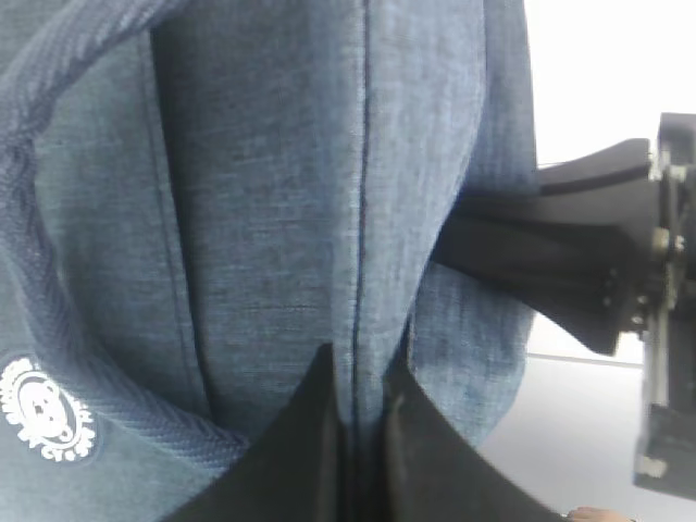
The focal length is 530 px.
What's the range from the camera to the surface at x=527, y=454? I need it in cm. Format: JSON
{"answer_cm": 92.5}

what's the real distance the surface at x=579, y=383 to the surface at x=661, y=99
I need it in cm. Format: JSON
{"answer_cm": 44.3}

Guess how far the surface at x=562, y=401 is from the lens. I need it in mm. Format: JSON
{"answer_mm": 871}

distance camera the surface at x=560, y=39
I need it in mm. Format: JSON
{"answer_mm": 669}

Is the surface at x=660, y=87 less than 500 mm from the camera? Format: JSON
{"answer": false}

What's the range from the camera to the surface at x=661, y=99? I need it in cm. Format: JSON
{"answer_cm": 64.1}

